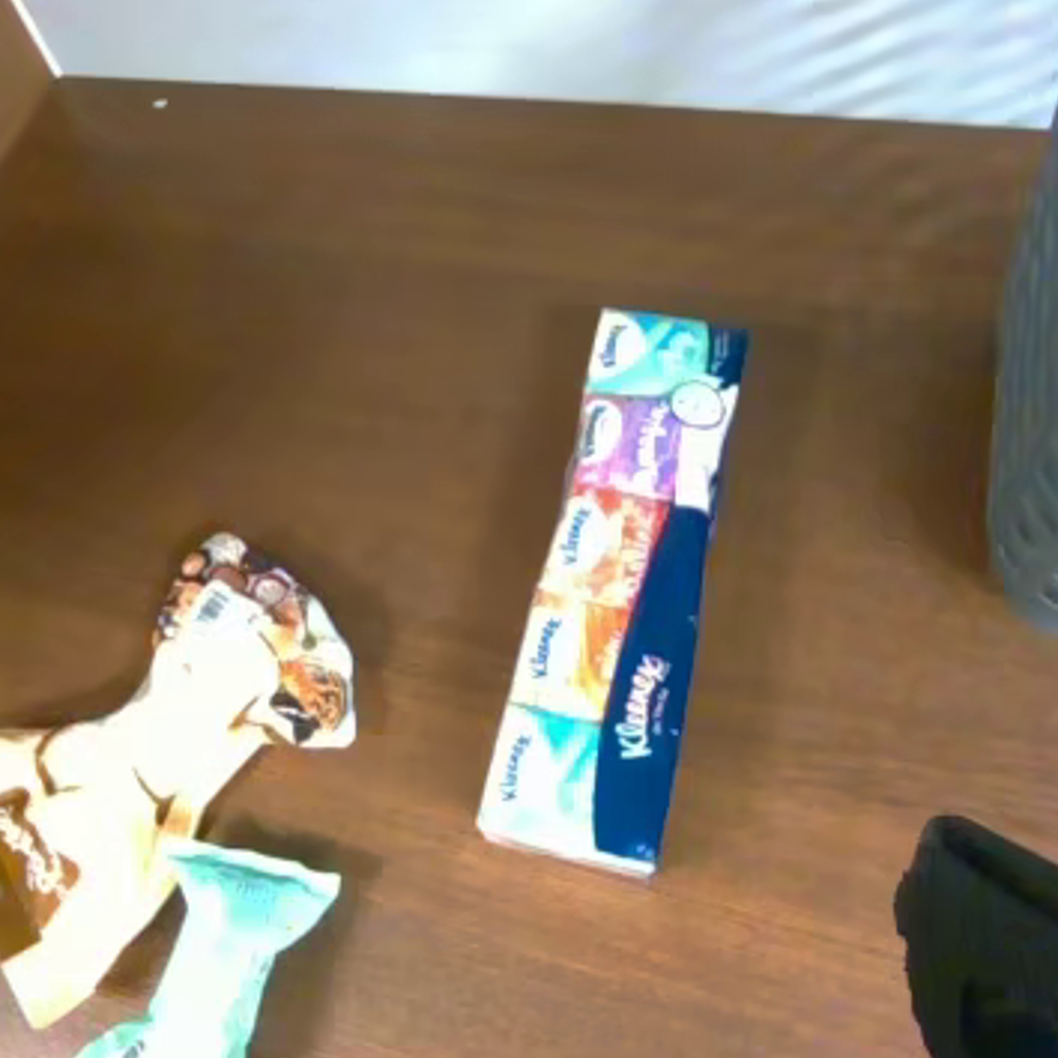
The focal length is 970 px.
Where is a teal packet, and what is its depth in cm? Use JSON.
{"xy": [225, 948], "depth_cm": 42.0}
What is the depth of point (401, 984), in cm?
42.5
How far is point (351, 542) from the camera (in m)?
0.531
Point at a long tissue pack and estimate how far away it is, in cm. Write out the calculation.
Pixel: (626, 605)
Edge pixels: (543, 570), (701, 605)
Span in the image = sqrt((701 - 543)^2 + (605 - 570)^2) = 162 px
Real span ≈ 7.0 cm
Depth = focal length * real span / span in the image = 970 * 7.0 / 162 = 41.9 cm
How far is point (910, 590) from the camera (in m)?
0.462
